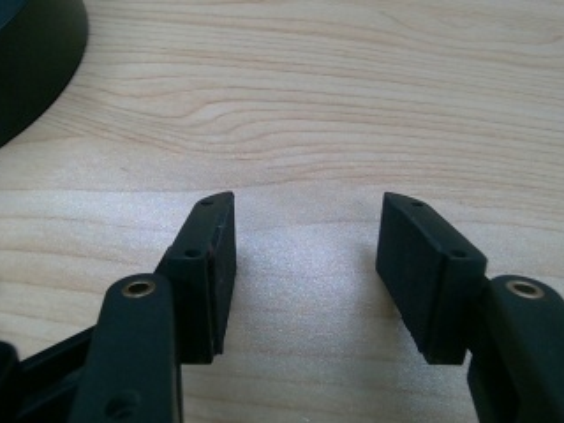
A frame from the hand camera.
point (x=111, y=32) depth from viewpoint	16 centimeters
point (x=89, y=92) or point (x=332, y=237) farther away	point (x=89, y=92)
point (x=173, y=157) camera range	13 centimeters
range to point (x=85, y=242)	11 centimeters
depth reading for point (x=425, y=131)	14 centimeters
